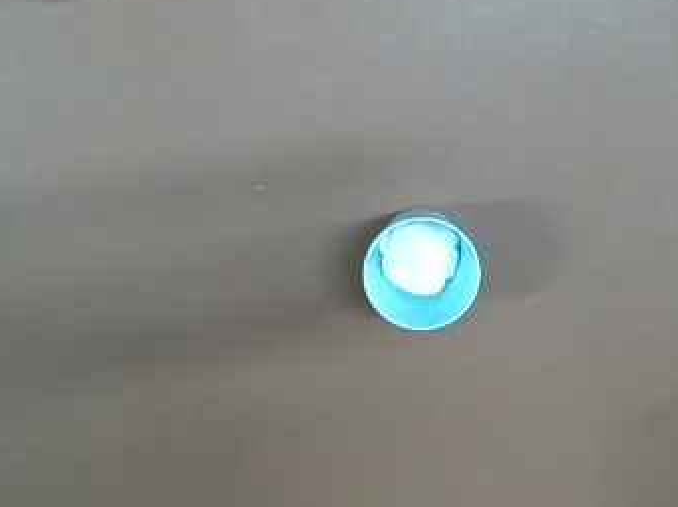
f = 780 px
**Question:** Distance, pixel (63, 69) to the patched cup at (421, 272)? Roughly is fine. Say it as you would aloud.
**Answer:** twenty-nine centimetres

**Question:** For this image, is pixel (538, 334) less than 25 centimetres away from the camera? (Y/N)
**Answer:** N

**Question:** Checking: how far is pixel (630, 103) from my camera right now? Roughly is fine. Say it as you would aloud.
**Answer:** fifty-four centimetres

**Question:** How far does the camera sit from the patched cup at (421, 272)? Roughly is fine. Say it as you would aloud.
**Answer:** fifty-seven centimetres

